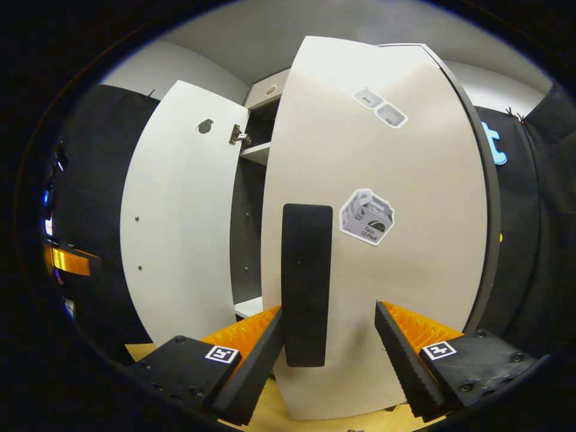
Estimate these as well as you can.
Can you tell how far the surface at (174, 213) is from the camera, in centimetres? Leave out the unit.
34.2
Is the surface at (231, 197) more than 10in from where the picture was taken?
yep
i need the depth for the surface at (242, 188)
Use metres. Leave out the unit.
0.487
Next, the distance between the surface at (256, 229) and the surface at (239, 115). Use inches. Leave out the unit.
14.3
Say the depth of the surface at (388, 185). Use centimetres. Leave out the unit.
15.8
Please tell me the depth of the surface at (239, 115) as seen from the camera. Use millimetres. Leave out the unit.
448
